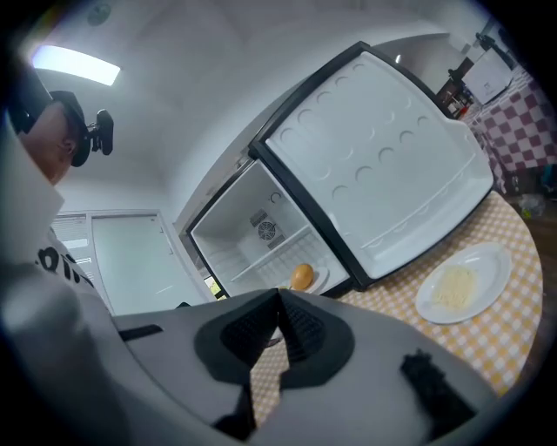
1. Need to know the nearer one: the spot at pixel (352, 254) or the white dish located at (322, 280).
the spot at pixel (352, 254)
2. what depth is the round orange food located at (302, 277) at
15.1 inches
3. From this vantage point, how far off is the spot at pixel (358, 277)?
10.2 inches
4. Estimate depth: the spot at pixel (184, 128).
60.2 inches
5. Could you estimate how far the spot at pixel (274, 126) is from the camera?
10.6 inches
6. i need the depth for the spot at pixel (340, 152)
9.0 inches
